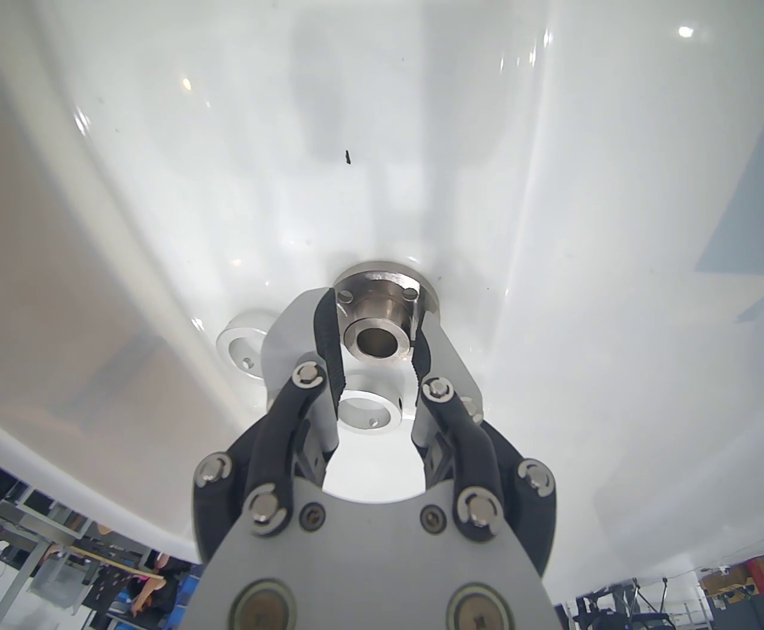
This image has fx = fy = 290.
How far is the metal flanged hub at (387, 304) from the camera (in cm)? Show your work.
Real size ≈ 4.7 cm
Endpoints: (381, 262), (395, 361)
Apparent size = sqrt((395 - 381)^2 + (361 - 262)^2) = 100 px
Distance from the camera = focal length * real size / apparent size = 290 * 4.7 / 100 = 13.6 cm
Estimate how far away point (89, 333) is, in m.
0.14
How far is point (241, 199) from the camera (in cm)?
11.9
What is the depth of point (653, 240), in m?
0.11
